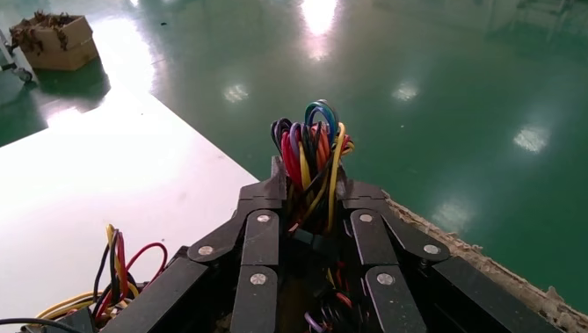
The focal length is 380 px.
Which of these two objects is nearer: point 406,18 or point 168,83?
point 168,83

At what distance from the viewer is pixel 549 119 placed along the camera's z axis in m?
1.858

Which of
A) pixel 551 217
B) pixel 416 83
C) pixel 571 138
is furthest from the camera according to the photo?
pixel 416 83

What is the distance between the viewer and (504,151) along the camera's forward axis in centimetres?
168.9

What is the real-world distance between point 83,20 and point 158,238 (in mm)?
2313

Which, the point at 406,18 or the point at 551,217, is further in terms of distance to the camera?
the point at 406,18

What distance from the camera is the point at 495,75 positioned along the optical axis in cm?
219.0

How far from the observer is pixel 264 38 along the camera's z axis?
266.8 cm

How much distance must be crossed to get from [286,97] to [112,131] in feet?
4.717

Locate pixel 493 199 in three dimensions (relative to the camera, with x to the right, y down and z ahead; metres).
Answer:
(0.757, 0.127, 1.476)

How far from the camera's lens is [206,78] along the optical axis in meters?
2.252

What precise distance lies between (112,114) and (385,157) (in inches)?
47.30

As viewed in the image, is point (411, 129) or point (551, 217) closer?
point (551, 217)

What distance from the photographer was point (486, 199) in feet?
4.864

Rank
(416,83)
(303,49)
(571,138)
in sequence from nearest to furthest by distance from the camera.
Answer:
(571,138), (416,83), (303,49)

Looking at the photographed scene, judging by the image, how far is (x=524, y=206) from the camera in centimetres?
144.7

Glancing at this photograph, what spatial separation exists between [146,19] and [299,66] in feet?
4.924

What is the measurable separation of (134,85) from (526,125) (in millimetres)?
2082

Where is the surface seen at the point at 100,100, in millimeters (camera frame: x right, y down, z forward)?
(-1077, -367, 2087)

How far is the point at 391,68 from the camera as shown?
2287 millimetres

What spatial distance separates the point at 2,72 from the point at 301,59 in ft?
6.297

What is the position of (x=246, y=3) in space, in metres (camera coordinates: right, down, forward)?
(-0.403, -1.384, 3.224)

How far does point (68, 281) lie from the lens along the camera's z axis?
0.461 metres
